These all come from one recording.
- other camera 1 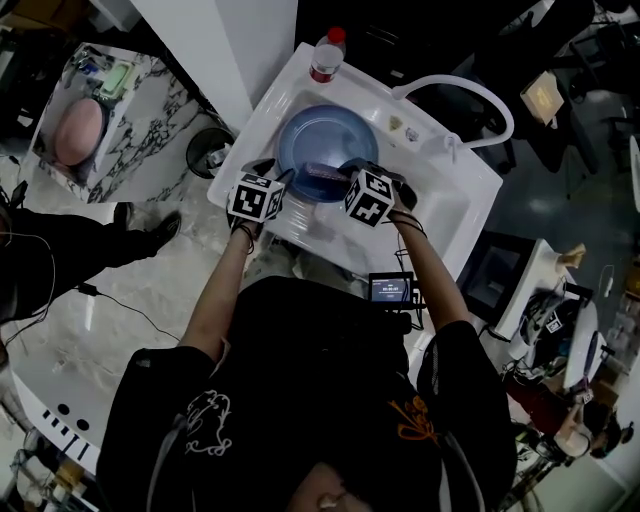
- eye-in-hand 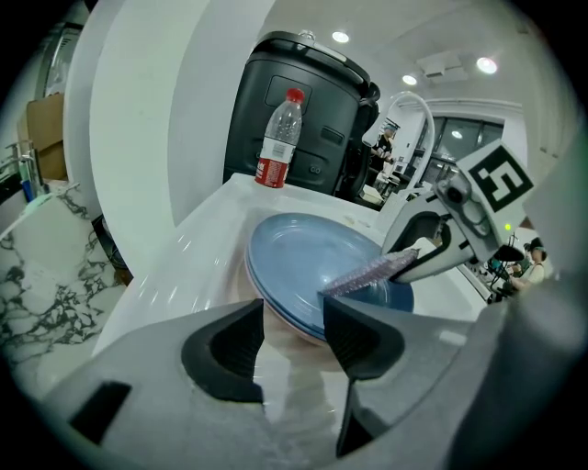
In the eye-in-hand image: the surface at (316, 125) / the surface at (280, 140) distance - 37.9 cm
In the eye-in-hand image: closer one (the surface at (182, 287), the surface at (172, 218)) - the surface at (182, 287)
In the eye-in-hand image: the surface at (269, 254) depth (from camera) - 17.8 cm
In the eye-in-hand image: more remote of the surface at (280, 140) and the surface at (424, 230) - the surface at (280, 140)
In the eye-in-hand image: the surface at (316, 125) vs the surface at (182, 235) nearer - the surface at (182, 235)
